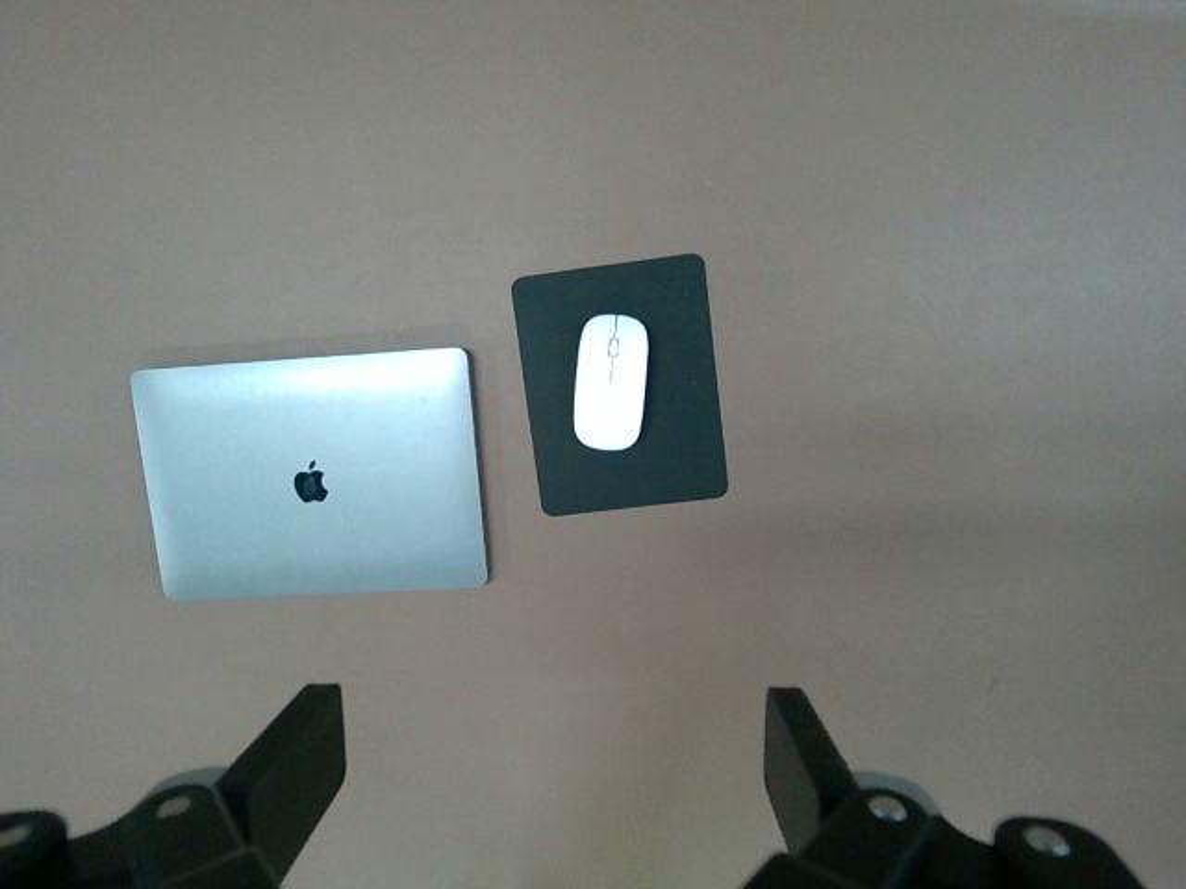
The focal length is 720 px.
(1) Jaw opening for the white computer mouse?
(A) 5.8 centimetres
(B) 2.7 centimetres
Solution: A
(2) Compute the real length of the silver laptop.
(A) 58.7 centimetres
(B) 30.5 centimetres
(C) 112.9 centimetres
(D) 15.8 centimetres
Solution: B
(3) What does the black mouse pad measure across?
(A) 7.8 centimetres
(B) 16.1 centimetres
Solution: B
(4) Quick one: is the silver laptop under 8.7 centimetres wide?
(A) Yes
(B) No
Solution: B
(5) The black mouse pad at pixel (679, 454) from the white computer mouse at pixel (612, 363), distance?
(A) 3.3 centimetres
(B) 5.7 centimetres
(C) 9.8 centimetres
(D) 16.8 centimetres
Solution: C
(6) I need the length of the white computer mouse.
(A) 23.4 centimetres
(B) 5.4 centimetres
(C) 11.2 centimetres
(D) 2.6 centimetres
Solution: C
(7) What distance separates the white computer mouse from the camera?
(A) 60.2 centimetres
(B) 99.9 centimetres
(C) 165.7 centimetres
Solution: A
